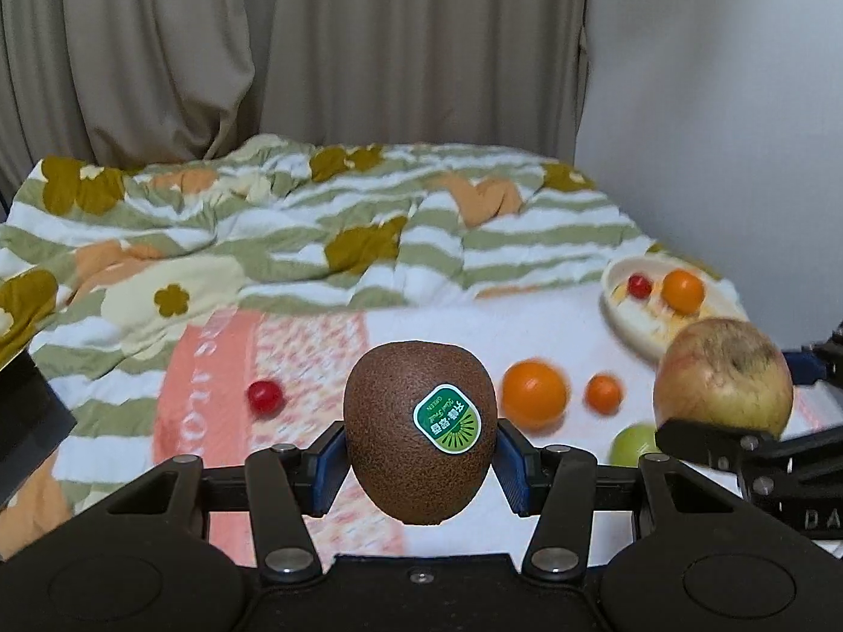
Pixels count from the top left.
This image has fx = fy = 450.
(1) the brown kiwi at <418, 475>, width
Tell me briefly.
Solution: Measured across, the brown kiwi at <418, 475> comes to 4.7 centimeters.
